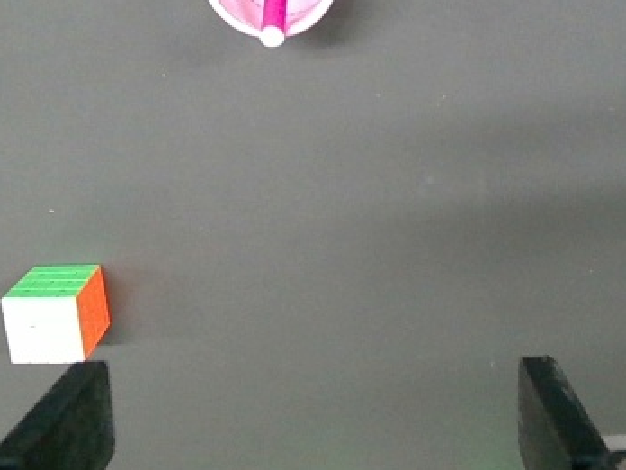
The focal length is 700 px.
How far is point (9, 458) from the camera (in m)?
0.115
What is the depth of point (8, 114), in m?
0.572
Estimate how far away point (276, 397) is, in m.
0.642
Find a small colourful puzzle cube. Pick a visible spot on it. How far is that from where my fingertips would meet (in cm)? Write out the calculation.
Where the fingertips would meet: at (318, 404), depth ≈ 16.4 cm
Small colourful puzzle cube: at (54, 312), depth ≈ 55.5 cm
Forward = object depth - fingertip depth = 55.5 - 16.4 = 39.1 cm
Right of the fingertips ≈ -23.5 cm
Down from the fingertips ≈ 7.5 cm
Total distance = √(forward² + right² + down²) = √(39.1² + (-23.5)² + 7.5²) = 46.2 cm
